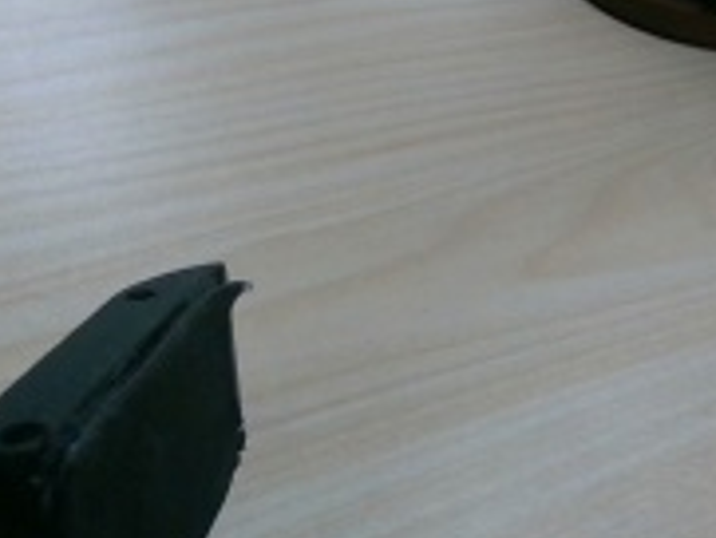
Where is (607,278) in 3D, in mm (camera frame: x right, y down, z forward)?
(57, 2, 190)

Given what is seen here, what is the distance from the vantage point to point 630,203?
0.210 m

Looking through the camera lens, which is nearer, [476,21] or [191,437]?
[191,437]

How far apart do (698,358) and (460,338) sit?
51 mm

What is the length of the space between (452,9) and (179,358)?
213 millimetres

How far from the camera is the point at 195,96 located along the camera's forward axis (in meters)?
0.229

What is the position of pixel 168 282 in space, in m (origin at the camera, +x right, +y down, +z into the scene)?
(-0.020, 0.001, 0.096)

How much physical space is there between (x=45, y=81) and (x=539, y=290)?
0.135 meters

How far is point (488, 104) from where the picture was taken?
237mm

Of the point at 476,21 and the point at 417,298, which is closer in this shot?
the point at 417,298

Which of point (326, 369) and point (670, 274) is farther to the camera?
point (670, 274)

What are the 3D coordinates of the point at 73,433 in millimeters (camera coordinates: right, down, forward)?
(-21, 13, 71)

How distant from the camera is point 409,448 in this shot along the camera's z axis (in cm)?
15.6

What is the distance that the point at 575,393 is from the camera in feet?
0.545

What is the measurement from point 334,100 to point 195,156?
0.042 meters

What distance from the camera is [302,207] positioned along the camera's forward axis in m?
0.201

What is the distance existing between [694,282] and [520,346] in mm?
49

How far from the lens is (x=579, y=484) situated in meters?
0.152

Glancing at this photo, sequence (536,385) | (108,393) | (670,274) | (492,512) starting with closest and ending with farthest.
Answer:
(108,393) < (492,512) < (536,385) < (670,274)

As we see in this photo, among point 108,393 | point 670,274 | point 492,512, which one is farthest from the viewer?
point 670,274

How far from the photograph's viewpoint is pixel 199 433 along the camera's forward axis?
0.300 ft

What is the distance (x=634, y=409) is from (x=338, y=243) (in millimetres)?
73

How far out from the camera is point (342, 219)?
0.653 ft
